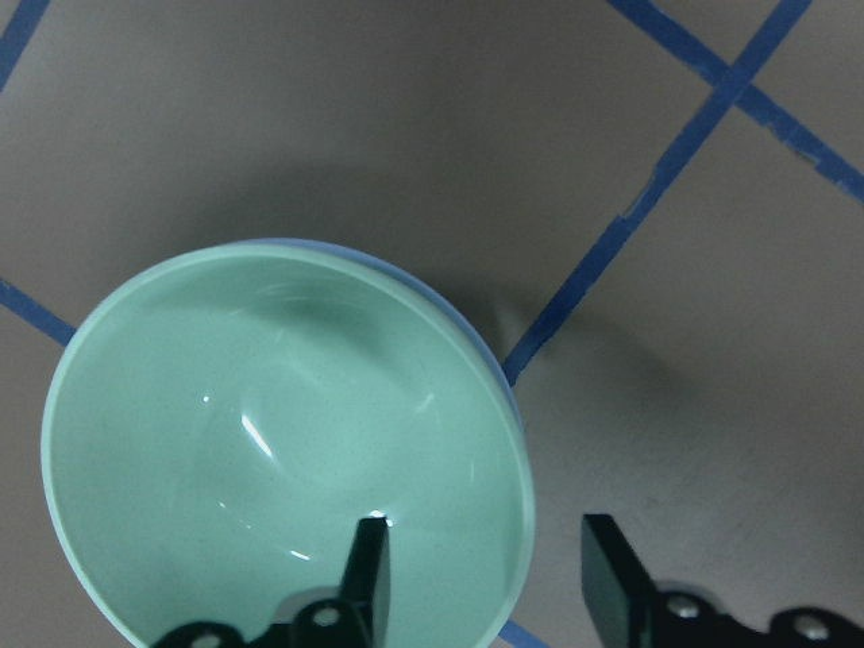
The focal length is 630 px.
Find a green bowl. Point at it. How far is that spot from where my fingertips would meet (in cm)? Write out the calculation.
Where the fingertips would meet: at (484, 551), depth ≈ 16.0 cm
Green bowl: at (262, 394), depth ≈ 25.4 cm
Forward = object depth - fingertip depth = 25.4 - 16.0 = 9.4 cm
Right of the fingertips ≈ -8.3 cm
Down from the fingertips ≈ -3.0 cm
Straight-line distance = √(forward² + right² + down²) = √(9.4² + (-8.3)² + (-3.0)²) = 12.9 cm
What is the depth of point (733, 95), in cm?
24.0
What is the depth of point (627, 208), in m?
0.249
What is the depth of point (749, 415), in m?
0.262
